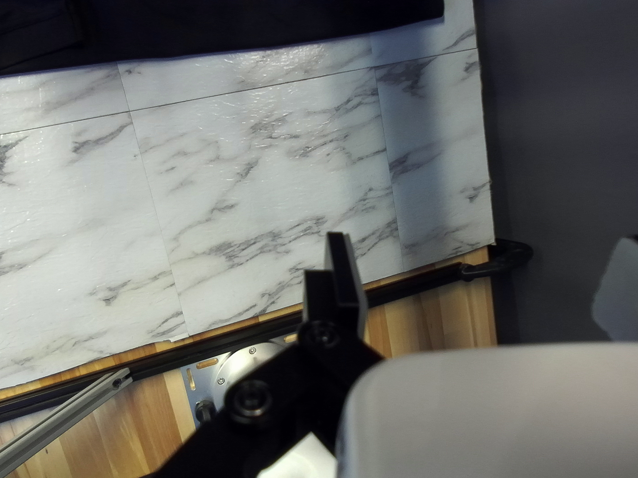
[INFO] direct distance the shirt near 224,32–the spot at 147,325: 14 inches
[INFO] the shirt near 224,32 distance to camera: 20 inches
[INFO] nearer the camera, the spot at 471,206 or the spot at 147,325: the spot at 147,325
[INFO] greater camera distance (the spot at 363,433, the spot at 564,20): the spot at 564,20
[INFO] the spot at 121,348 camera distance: 21 inches
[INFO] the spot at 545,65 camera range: 24 inches
